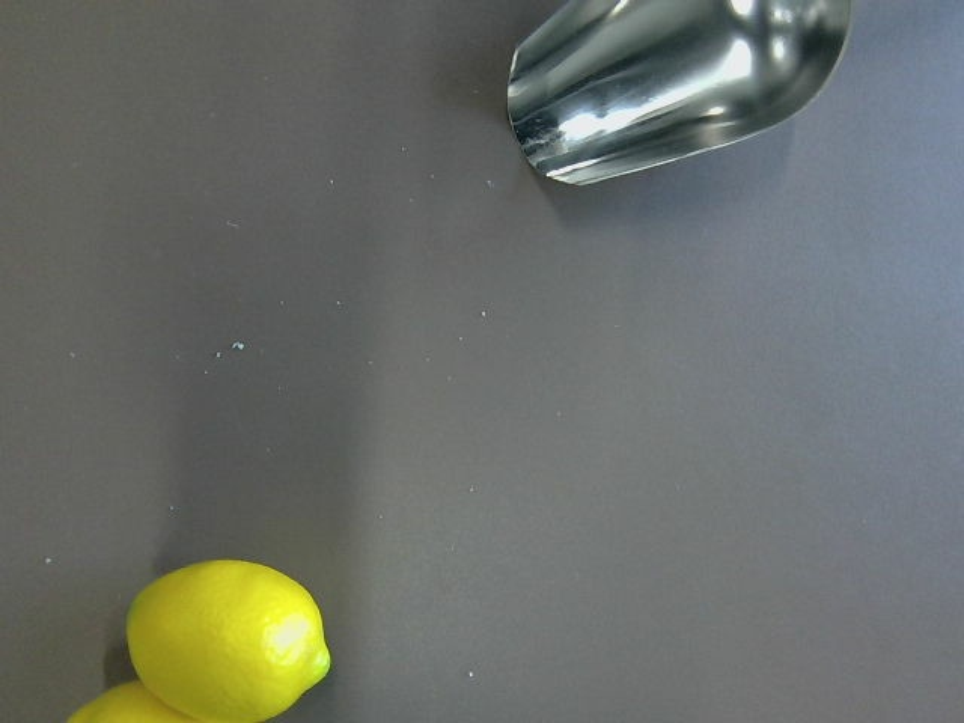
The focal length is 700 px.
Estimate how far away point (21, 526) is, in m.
0.342
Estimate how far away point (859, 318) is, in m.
0.346
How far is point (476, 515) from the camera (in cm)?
34.8
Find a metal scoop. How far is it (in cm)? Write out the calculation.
Pixel: (624, 86)
Endpoints: (508, 92), (817, 92)
Size in pixels = 817 - 508 = 309 px
Actual size ~ 13.4 cm
Depth = focal length * actual size / size in pixels = 700 * 13.4 / 309 = 30.4 cm
